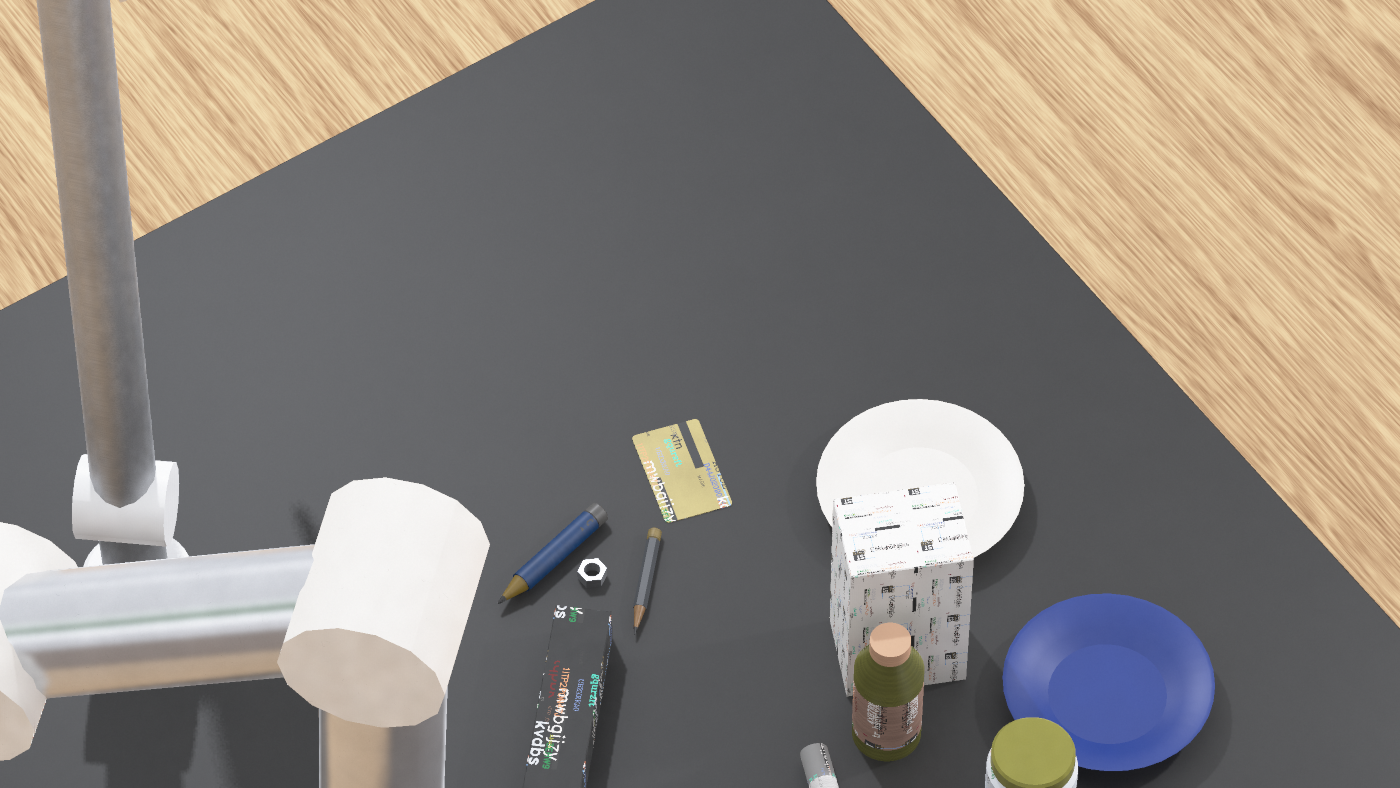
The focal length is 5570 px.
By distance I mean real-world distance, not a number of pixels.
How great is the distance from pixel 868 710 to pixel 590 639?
221 mm

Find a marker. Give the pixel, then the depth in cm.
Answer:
[555, 551], 420.2 cm

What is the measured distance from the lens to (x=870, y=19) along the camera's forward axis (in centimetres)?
564.5

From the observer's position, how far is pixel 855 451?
13.982ft

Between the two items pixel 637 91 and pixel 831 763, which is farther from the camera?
pixel 637 91

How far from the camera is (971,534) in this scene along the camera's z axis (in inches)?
166.06

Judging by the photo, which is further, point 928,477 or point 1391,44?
point 1391,44

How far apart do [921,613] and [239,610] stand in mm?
765

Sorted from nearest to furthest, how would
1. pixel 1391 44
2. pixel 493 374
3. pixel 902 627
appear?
pixel 902 627, pixel 493 374, pixel 1391 44

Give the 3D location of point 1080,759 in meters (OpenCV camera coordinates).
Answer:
(0.279, 0.268, 4.089)

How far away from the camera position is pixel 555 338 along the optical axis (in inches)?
170.90

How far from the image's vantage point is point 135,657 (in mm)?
3477

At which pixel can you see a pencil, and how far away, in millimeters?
(646,575), 4197 millimeters

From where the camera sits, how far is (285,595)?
135.46 inches

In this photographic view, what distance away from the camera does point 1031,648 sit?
4.151 meters

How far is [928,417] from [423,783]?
0.815 metres

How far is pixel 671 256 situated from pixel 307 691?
1.003 m

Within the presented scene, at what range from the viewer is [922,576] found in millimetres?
4031

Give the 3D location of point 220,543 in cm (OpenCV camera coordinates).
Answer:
(-36.4, 11.3, 422.7)
